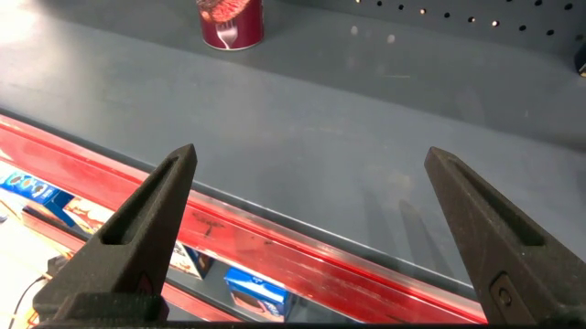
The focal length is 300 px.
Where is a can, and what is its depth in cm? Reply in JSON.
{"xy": [231, 17], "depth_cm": 27.0}
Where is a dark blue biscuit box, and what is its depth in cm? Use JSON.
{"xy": [257, 295], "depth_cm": 43.4}
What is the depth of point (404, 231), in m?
0.17
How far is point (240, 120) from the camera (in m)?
0.23
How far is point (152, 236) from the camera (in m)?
0.08
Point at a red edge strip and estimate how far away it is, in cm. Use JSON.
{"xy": [344, 282], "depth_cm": 16.7}
